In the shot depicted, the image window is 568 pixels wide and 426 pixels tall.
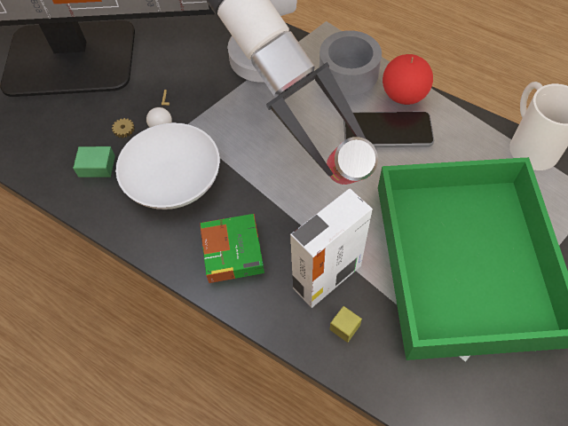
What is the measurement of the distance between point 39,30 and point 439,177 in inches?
30.29

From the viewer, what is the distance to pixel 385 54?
2.016 metres

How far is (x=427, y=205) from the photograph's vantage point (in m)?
0.842

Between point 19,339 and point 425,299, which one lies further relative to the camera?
point 19,339

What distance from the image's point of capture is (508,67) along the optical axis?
1968mm

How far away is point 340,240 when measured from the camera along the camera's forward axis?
2.156 ft

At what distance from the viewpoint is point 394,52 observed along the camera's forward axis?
6.625ft

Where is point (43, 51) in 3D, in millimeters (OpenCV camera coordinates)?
(-429, -290, 1024)

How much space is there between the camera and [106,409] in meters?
1.424

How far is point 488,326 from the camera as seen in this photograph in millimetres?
744

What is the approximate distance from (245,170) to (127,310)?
2.725ft

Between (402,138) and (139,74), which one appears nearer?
(402,138)

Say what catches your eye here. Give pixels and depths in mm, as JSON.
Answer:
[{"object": "box", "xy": [329, 247], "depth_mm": 648}, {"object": "phone", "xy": [394, 129], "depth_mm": 911}, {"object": "monitor", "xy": [66, 44], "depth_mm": 1004}]

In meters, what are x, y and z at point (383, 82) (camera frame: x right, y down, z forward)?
(0.165, -0.216, 0.921)

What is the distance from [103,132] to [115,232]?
0.195 meters

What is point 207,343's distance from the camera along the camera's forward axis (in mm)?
1500

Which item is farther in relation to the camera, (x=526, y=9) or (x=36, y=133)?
(x=526, y=9)

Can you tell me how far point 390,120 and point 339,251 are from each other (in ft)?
1.075
